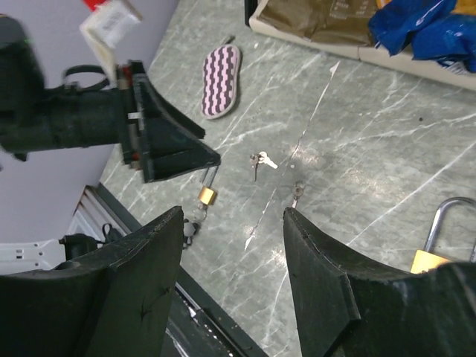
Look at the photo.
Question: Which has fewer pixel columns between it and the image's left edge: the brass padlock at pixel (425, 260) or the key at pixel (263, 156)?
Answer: the key

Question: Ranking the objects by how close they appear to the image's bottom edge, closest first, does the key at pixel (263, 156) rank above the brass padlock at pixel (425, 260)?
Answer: no

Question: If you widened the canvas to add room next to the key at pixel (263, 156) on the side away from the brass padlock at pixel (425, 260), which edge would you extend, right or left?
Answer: left

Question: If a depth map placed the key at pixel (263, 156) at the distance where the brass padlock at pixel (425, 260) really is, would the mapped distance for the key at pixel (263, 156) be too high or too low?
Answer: too low

